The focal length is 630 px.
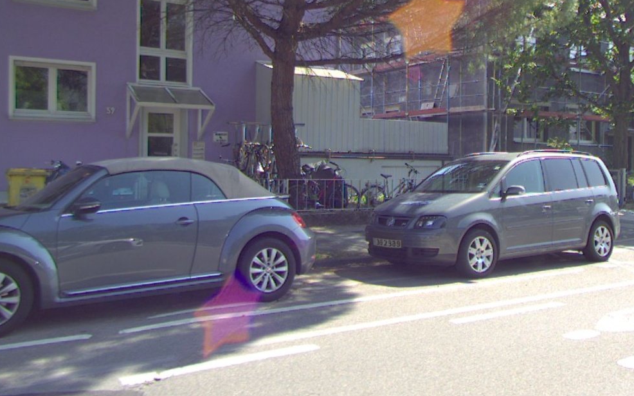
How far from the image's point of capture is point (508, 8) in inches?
452

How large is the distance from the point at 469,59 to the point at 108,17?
30.5ft

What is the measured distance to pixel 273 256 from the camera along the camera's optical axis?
6.74m

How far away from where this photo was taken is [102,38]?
16139 mm

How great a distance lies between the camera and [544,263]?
8658 millimetres

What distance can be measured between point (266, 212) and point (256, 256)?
0.48m

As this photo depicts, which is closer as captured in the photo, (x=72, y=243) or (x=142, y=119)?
(x=72, y=243)

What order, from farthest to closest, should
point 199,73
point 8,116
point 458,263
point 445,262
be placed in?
point 199,73
point 8,116
point 445,262
point 458,263

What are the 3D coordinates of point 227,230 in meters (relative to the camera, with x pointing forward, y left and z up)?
(6.46, 0.89, -0.30)

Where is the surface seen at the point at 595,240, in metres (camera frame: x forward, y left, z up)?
(9.54, -4.28, -0.62)

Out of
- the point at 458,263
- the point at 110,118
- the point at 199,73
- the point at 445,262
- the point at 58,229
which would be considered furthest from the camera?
the point at 199,73

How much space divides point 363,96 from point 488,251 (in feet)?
70.8

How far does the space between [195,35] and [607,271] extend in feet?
42.2

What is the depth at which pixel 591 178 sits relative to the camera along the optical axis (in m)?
9.63

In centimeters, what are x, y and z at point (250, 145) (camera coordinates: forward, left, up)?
(1605, 166, 128)

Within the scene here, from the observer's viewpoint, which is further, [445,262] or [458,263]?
[445,262]

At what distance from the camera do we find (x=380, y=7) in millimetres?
11348

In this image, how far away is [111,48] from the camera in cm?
1629

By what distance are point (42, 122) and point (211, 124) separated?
13.9ft

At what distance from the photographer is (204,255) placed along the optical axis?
6.40 meters

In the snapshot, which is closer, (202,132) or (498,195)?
(498,195)

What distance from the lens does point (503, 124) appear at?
2324 centimetres

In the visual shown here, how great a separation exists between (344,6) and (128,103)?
293 inches
